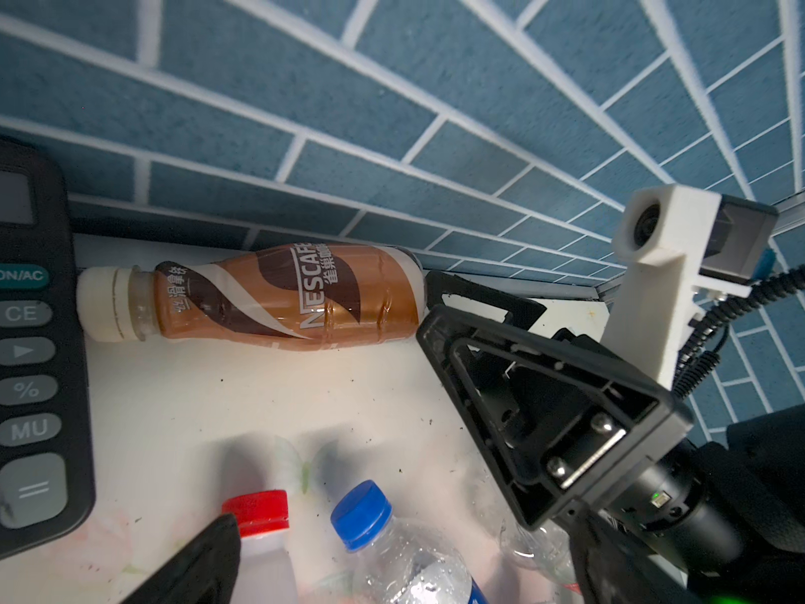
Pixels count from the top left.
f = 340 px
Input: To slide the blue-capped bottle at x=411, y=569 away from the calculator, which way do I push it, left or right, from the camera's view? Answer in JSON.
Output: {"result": "right"}
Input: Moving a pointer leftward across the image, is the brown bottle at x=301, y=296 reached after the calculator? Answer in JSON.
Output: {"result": "no"}
